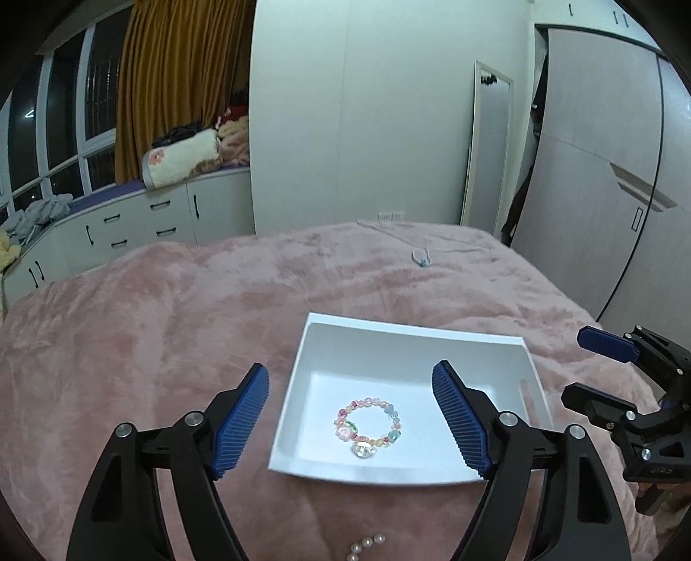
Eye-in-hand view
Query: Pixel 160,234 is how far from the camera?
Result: 123.2 cm
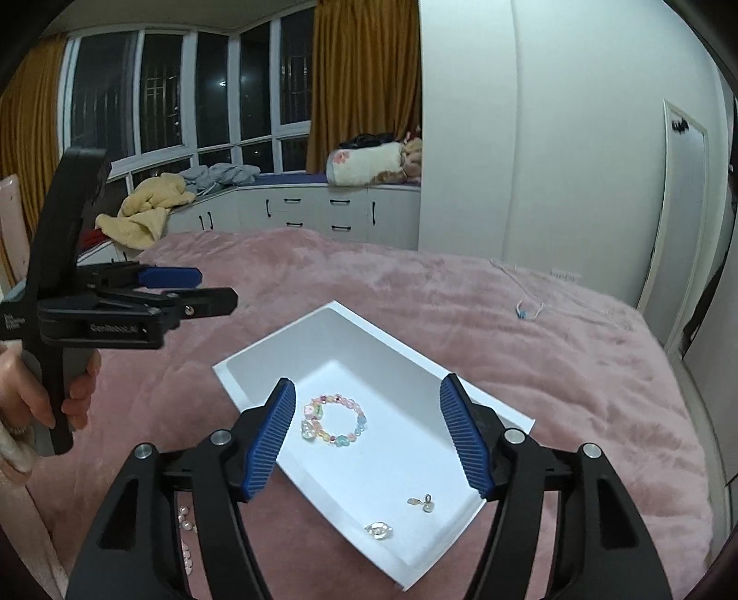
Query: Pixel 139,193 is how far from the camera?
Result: 118.4 cm
